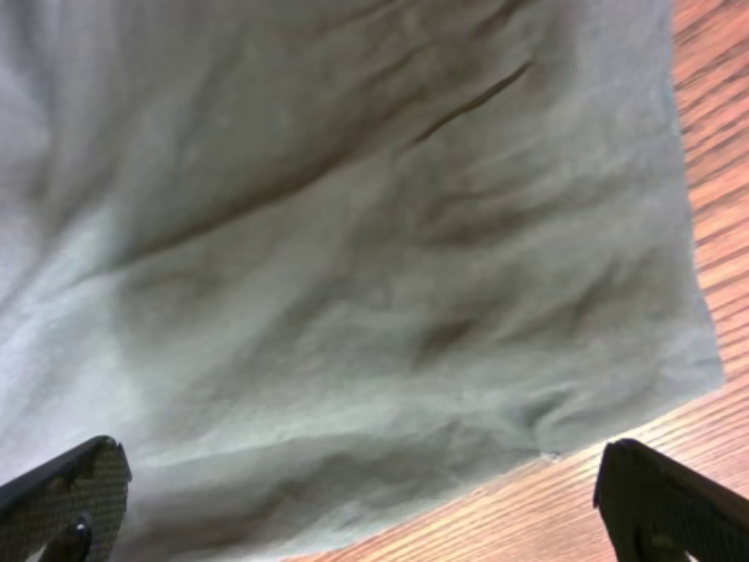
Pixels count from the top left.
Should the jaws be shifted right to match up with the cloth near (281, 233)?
No.

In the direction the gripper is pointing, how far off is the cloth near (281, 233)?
5.3 cm.

